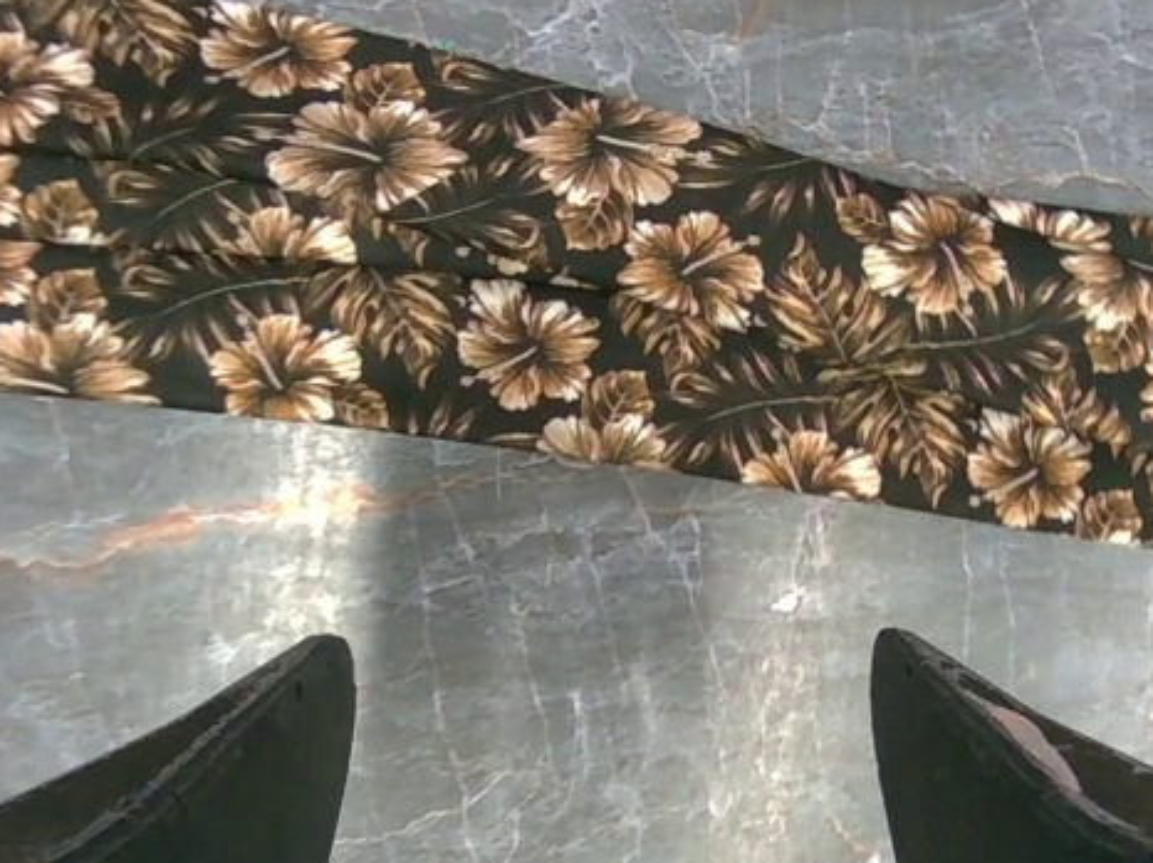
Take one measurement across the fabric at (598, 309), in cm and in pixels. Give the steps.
Physical span ~ 6.4 cm
Edges: (580, 457), (625, 102)
Apparent span = sqrt((625 - 580)**2 + (457 - 102)**2) = 358 px
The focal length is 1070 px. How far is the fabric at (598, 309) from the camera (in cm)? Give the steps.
Distance = focal length * physical span / apparent span = 1070 * 6.4 / 358 = 19.1 cm
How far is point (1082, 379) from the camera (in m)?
0.199
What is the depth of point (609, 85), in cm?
19.3
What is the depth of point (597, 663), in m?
0.208
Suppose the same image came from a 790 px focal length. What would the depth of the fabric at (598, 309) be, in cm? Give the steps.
Distance = focal length * physical span / apparent span = 790 * 6.4 / 358 = 14.1 cm
